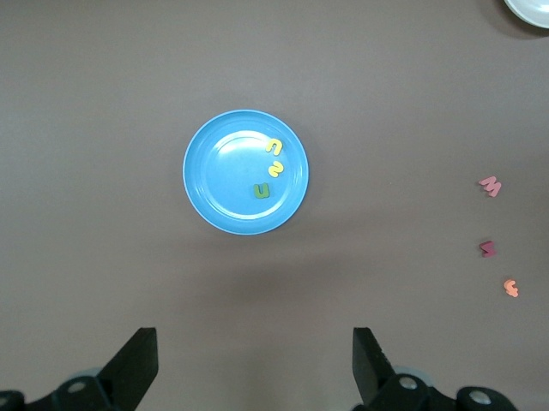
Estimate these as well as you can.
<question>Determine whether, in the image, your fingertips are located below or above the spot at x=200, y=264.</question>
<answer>Below</answer>
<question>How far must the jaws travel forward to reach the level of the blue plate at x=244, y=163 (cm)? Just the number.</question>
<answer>38.6</answer>
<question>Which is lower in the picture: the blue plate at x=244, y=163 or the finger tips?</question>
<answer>The finger tips</answer>
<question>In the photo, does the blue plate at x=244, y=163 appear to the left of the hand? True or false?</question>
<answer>True</answer>
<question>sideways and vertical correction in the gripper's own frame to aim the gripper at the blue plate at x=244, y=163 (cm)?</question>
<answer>left by 4.3 and up by 10.4</answer>
